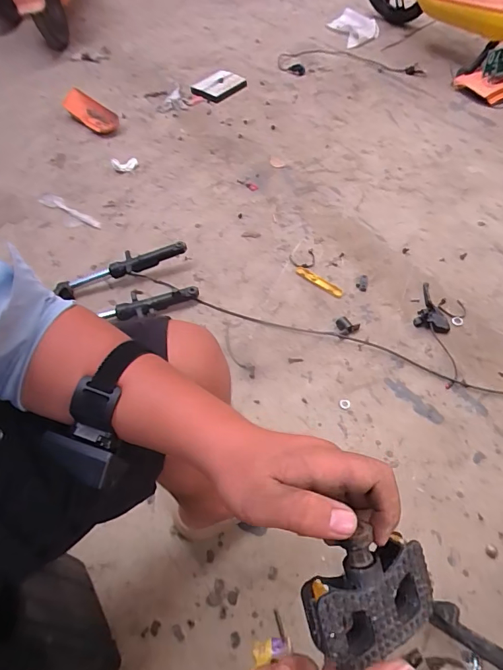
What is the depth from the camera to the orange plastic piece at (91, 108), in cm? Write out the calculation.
Edges: (65, 96), (117, 130)
True size parallel to the image plane ≈ 22.9 cm
Apparent size = √((117 - 65)² + (130 - 96)²) = 62 px
Focal length ≈ 430 px
Distance = focal length × true size / apparent size = 430 × 22.9 / 62 = 158.8 cm
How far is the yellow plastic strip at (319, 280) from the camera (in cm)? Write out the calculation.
Edges: (295, 267), (342, 296)
True size parallel to the image plane ≈ 15.0 cm
Apparent size = √((342 - 295)² + (296 - 267)²) = 55 px
Distance = focal length × true size / apparent size = 430 × 15.0 / 55 = 117.3 cm
